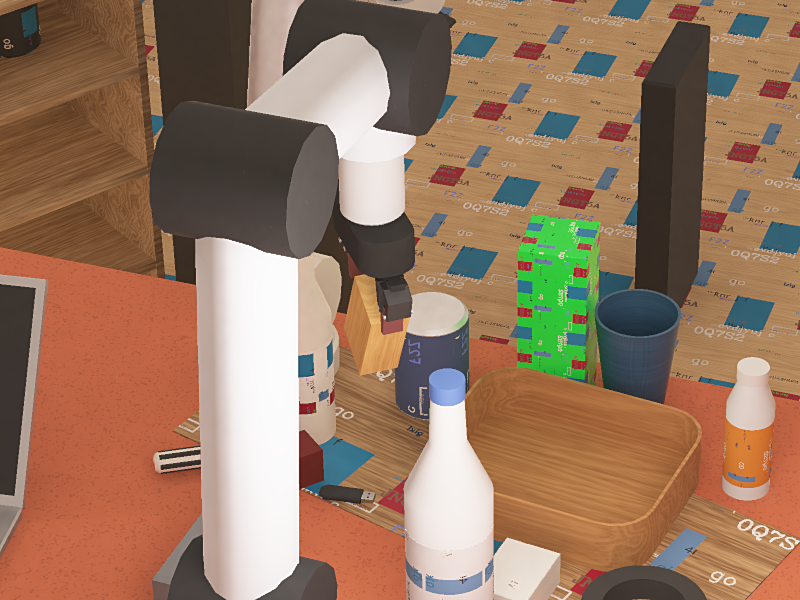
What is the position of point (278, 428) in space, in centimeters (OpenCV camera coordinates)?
(-9.3, 9.8, 202.7)

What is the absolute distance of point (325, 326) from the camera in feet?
8.29

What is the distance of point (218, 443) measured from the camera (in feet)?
6.66

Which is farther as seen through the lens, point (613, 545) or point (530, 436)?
point (530, 436)

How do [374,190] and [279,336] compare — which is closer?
[279,336]

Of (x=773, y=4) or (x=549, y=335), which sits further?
(x=773, y=4)

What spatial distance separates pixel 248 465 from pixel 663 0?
10.974 ft

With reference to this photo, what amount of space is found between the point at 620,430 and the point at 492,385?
133mm

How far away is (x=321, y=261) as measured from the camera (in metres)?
2.61

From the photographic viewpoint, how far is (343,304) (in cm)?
417.5

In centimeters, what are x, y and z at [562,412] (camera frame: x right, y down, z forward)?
(16.0, 11.1, 260.6)

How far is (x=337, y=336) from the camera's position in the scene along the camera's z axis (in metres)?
2.69

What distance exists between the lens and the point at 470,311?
14.290 feet

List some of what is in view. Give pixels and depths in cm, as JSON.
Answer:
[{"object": "cup", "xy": [637, 342], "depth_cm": 255.6}, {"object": "block", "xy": [368, 330], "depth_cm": 226.4}]

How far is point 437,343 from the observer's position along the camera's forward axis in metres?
2.56

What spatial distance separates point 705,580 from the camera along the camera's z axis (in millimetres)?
2413

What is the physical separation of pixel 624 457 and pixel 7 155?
1.53 metres

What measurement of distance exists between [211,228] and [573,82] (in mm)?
3098
